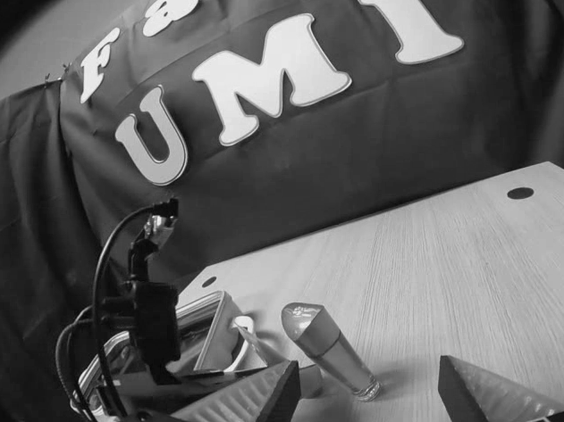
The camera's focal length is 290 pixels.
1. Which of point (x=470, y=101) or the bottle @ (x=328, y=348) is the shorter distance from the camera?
The bottle @ (x=328, y=348).
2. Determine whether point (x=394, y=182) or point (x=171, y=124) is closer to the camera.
Point (x=394, y=182).
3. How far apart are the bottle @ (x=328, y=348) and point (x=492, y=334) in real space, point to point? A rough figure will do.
17 cm.
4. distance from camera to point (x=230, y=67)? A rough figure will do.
70 cm.
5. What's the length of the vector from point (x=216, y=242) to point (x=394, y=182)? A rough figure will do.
58 cm.
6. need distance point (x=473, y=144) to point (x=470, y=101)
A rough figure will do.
12 cm.
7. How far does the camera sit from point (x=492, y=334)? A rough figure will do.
20 cm.
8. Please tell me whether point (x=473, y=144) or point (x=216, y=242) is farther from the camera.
Point (x=216, y=242).
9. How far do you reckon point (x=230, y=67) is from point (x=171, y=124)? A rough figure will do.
25 cm.
